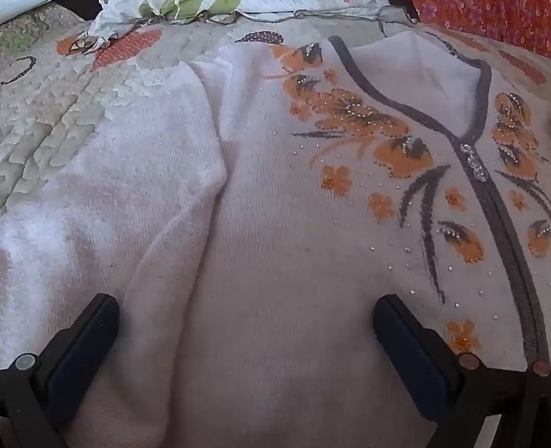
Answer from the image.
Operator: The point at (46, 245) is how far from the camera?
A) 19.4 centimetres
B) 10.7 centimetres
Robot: B) 10.7 centimetres
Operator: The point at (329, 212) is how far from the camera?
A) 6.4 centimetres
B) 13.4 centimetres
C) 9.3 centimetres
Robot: B) 13.4 centimetres
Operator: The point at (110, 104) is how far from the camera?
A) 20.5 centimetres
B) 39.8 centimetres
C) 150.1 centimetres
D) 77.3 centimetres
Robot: A) 20.5 centimetres
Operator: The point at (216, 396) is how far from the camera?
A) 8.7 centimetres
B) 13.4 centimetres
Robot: A) 8.7 centimetres
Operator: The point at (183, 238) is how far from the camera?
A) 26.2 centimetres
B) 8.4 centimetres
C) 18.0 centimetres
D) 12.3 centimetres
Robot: D) 12.3 centimetres
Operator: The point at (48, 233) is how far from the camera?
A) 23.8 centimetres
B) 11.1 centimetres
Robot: B) 11.1 centimetres
